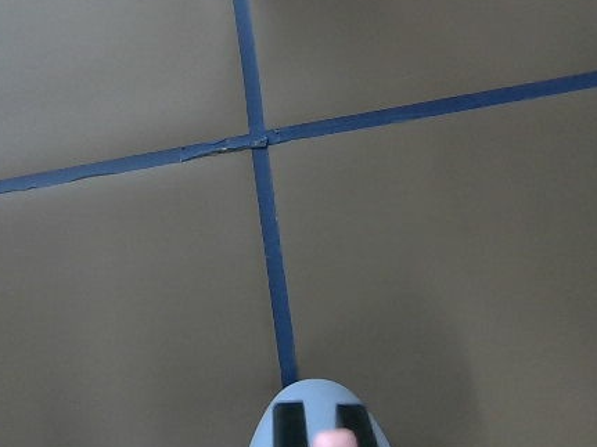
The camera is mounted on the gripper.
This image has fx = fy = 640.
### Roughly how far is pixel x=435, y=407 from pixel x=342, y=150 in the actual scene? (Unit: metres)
approx. 0.16 m

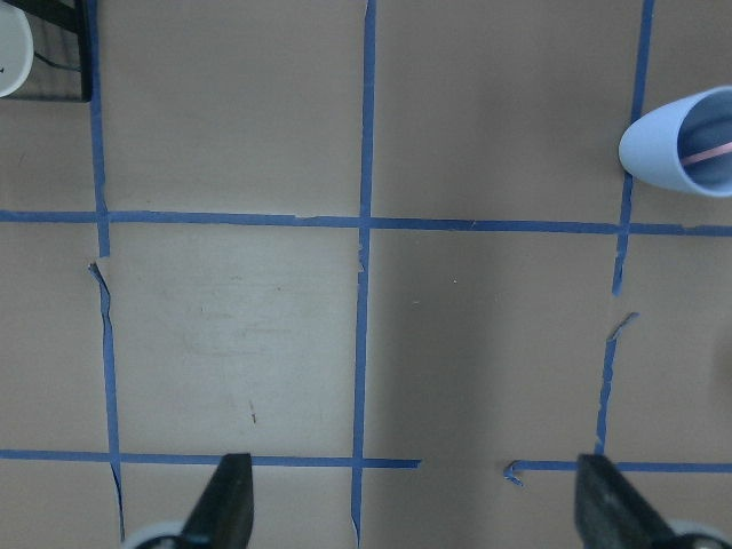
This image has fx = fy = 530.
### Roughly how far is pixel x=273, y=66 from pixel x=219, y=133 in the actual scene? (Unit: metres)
approx. 0.08 m

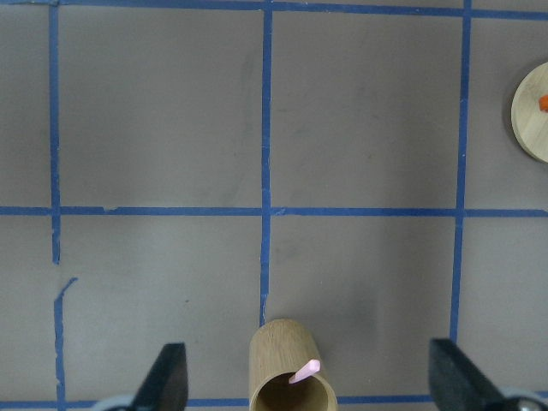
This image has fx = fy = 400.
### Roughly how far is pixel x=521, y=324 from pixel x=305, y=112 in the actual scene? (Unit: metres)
approx. 0.38 m

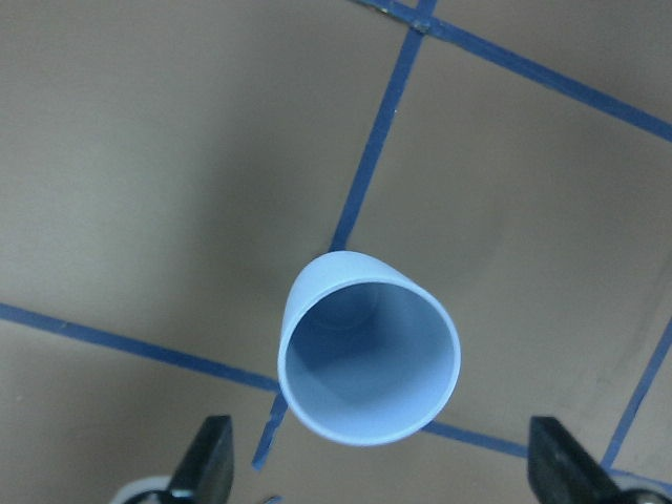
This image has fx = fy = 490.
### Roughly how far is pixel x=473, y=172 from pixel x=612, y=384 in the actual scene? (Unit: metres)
approx. 0.19 m

